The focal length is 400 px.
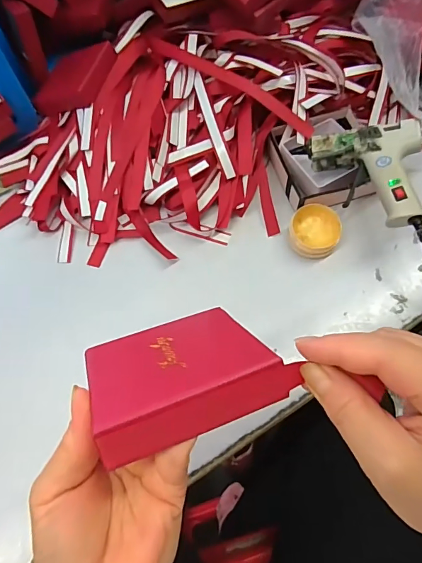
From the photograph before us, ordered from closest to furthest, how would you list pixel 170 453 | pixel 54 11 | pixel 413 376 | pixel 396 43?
1. pixel 413 376
2. pixel 170 453
3. pixel 396 43
4. pixel 54 11

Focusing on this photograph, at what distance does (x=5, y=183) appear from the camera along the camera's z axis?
19.79 inches

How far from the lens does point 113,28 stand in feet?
1.775

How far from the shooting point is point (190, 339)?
230mm

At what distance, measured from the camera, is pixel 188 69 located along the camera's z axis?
19.01 inches

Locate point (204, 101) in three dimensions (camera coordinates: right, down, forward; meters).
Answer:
(-0.008, -0.202, 0.455)

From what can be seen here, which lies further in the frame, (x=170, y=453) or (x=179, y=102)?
(x=179, y=102)

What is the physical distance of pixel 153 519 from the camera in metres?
0.187

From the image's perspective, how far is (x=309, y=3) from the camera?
54.3 cm

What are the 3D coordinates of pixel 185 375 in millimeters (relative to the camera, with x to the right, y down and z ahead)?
(-12, 45, 195)

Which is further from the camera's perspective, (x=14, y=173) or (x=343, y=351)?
(x=14, y=173)

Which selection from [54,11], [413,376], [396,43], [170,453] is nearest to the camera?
[413,376]

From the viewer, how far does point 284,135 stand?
0.460m

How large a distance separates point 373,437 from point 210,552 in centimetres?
51.8

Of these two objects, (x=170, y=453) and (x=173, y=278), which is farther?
(x=173, y=278)

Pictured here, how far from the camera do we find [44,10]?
1.576 feet

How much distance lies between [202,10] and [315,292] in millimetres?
390

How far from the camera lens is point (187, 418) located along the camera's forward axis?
0.581ft

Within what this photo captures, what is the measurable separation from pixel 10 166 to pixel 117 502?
17.84 inches

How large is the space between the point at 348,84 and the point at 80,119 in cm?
32.3

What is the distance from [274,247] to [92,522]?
0.323 m

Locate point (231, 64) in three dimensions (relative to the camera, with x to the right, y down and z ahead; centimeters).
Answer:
(2.5, -26.6, 49.8)

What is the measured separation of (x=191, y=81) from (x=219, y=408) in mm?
418
